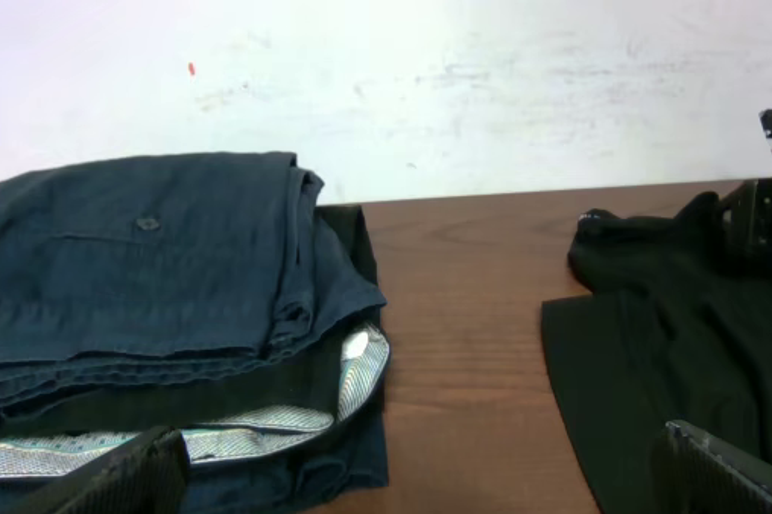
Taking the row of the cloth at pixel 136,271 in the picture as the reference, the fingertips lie below it.
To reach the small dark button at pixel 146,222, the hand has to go left.
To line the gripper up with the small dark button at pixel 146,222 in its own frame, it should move 0.180 m to the left and 0.039 m down.
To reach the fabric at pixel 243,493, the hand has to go left.
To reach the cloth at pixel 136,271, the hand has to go left.
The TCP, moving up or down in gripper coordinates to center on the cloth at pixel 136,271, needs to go 0.056 m down.
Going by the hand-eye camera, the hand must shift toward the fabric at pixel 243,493 down.
